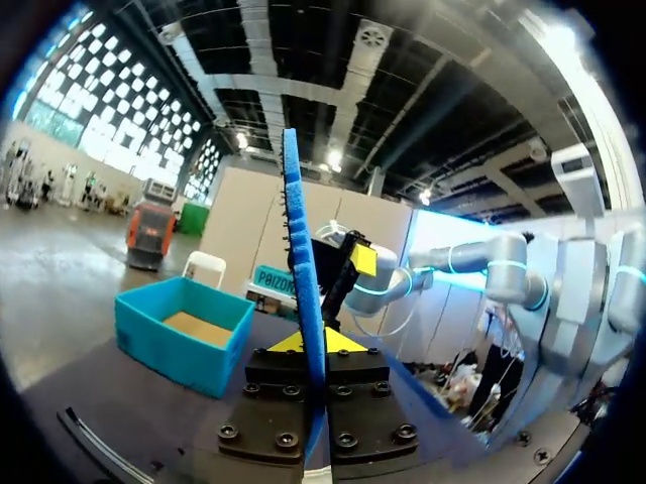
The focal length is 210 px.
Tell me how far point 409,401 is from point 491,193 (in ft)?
23.867

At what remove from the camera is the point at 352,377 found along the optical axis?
0.072 m

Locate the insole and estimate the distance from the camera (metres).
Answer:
(300, 262), 0.076 metres

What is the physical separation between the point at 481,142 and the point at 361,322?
523.8 cm

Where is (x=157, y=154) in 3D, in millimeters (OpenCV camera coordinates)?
(-5563, -3158, 5194)

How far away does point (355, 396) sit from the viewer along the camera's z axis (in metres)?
0.063

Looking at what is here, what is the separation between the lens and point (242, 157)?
7.388 metres

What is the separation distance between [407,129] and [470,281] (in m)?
4.821

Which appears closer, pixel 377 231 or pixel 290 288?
pixel 290 288

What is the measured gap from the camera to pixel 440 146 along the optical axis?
484.3 centimetres

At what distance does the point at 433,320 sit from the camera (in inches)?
88.09

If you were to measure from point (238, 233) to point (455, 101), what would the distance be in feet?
15.774

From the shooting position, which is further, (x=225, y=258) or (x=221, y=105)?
(x=221, y=105)

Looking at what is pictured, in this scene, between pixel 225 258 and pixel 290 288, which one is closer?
pixel 290 288

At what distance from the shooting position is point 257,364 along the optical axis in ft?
0.251

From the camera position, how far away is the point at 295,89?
4.141 m

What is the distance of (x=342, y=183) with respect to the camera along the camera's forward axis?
24.997ft

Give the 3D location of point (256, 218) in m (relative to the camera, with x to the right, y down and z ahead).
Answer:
(-0.774, -0.349, 2.488)
